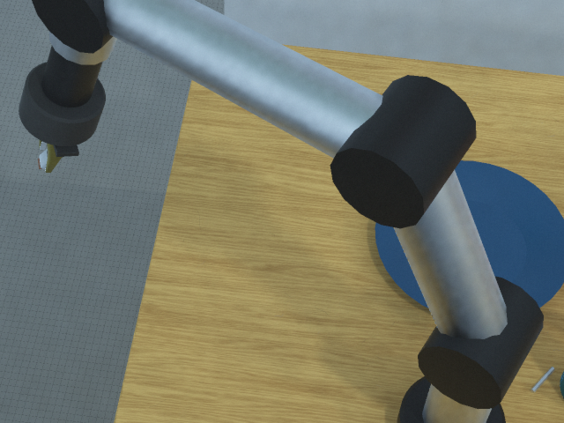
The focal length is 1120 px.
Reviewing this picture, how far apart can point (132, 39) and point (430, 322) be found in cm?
47.2

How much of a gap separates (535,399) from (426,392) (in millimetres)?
126

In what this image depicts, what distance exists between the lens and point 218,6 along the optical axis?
8.330ft

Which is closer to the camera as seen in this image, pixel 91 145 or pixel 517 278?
pixel 517 278

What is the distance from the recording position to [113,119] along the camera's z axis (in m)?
2.332

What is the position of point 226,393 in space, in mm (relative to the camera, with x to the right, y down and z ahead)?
(-58, 190, 1164)

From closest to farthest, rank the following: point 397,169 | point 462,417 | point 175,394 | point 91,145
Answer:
point 397,169 → point 462,417 → point 175,394 → point 91,145

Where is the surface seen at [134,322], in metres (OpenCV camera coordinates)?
(-0.271, 0.203, 2.049)

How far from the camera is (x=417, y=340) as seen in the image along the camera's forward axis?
1.210 meters

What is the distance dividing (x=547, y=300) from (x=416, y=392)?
198 millimetres

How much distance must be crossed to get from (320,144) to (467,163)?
0.490 meters

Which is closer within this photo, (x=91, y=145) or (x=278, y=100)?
(x=278, y=100)

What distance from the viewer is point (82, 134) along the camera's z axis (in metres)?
1.136

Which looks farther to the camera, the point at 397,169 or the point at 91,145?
the point at 91,145

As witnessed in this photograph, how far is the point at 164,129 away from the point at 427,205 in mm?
1538

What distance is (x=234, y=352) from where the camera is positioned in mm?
1193

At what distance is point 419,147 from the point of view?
2.699 ft

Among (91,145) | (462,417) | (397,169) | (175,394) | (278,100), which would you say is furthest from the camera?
(91,145)

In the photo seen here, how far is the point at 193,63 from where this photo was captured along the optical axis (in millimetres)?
932

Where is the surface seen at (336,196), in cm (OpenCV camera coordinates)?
(6.4, -1.8, 132.0)

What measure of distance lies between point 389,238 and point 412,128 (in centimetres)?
45.1

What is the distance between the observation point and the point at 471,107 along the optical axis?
1410 millimetres

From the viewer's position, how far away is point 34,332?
2029mm
